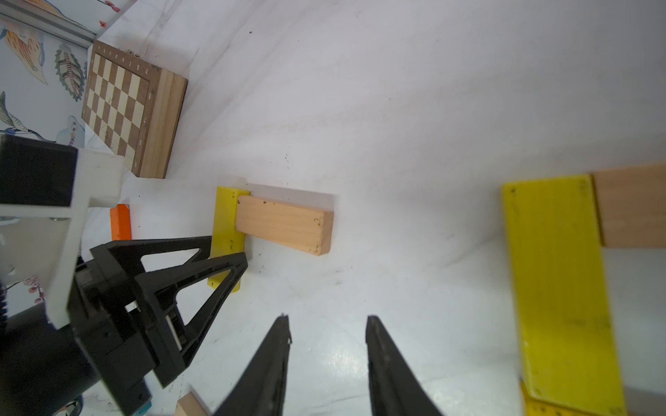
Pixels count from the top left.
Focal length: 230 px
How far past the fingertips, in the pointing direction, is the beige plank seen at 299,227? Estimated 7.8 cm.
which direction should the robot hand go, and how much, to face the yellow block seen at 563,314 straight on Go 9.8 cm right and 0.5 cm up.
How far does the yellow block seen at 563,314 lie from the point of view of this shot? Looks like 9.7 cm.
